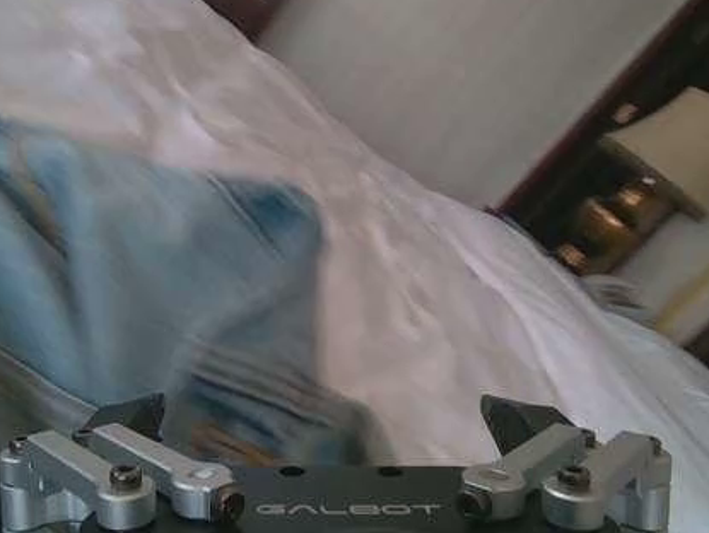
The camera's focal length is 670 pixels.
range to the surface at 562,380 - 2.6 ft
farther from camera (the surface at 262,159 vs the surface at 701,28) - The surface at 701,28
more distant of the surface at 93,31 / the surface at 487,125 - The surface at 487,125
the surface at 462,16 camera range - 11.0 ft
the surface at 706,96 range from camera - 7.5 ft
